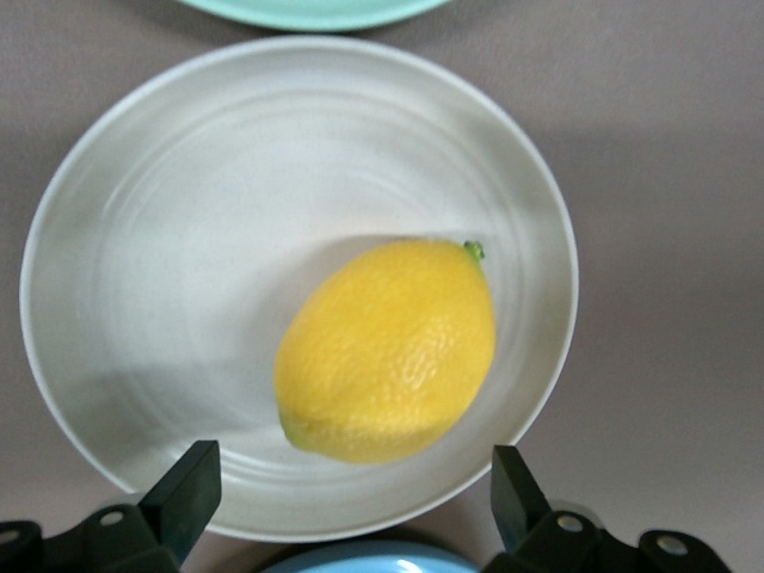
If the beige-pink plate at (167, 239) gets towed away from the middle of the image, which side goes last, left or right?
Right
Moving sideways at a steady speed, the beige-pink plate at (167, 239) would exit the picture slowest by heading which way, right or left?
Right
